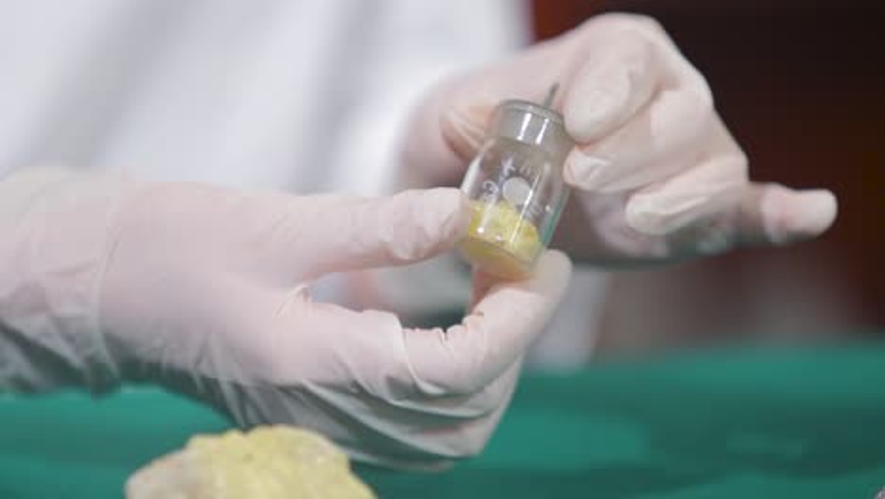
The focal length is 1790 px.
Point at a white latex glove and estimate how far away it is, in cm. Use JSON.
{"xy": [624, 148], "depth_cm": 53.0}
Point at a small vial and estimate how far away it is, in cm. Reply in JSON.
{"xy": [517, 188], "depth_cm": 49.2}
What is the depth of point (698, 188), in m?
0.555
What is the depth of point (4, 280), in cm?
51.2
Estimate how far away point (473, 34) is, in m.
0.744
